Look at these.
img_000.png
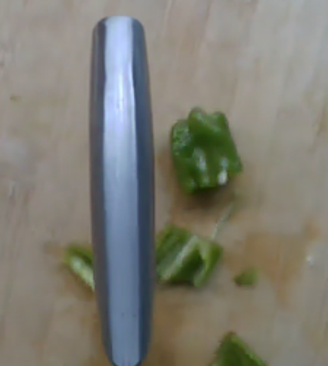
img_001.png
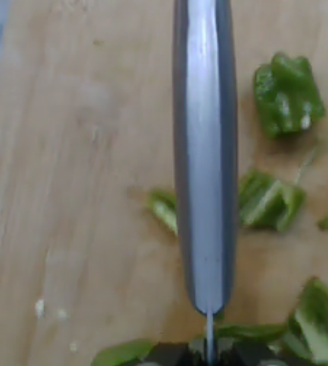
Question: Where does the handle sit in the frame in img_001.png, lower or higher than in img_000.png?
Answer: Higher

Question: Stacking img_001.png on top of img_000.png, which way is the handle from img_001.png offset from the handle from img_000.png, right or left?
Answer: Right

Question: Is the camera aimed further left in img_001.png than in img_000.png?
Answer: Yes

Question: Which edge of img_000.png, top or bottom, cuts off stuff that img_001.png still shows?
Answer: Bottom

